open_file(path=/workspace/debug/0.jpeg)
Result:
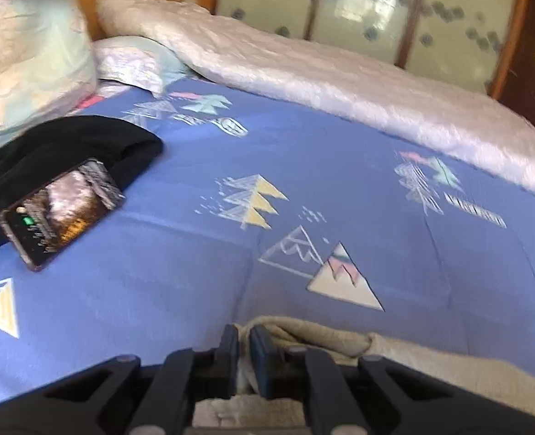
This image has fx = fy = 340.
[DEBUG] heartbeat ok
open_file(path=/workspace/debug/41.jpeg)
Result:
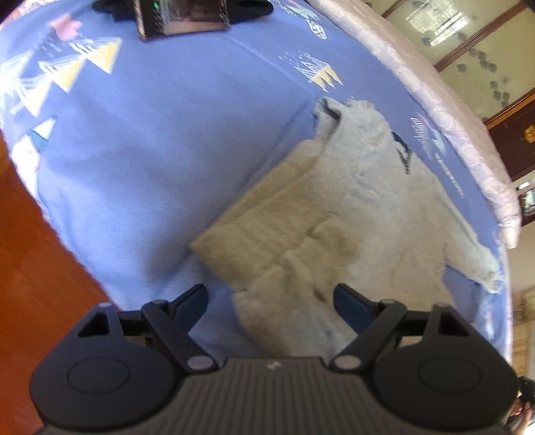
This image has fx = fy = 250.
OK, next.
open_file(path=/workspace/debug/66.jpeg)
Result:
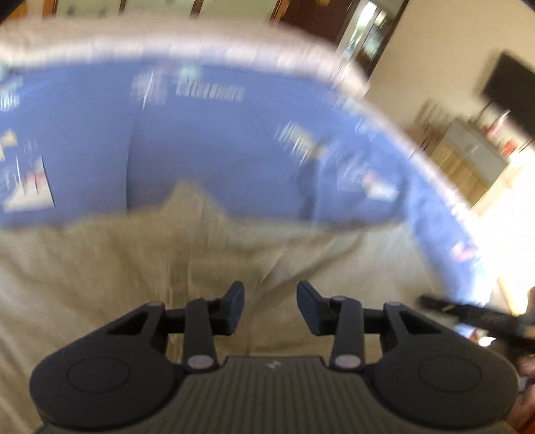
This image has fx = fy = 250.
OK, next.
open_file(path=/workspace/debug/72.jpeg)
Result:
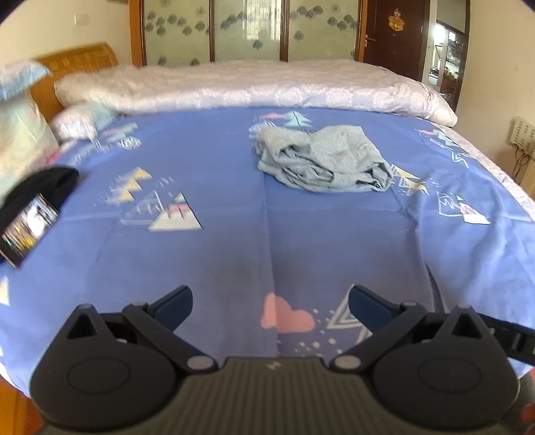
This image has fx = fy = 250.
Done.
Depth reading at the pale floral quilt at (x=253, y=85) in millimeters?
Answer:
850 mm
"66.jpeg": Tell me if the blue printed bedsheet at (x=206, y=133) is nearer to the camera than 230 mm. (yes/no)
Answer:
No
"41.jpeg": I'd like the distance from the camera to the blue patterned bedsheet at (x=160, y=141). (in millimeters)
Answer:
185 mm
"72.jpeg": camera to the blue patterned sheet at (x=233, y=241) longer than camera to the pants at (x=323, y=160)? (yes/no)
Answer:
No
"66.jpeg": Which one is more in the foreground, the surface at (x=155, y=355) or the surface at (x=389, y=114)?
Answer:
The surface at (x=155, y=355)
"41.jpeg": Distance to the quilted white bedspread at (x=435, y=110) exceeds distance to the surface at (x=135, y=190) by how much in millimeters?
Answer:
537 mm
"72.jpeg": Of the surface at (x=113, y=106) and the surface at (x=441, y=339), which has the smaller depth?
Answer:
The surface at (x=441, y=339)
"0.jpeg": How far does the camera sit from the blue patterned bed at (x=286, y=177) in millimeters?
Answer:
561 mm
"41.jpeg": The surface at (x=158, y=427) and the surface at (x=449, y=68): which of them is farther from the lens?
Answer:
The surface at (x=449, y=68)
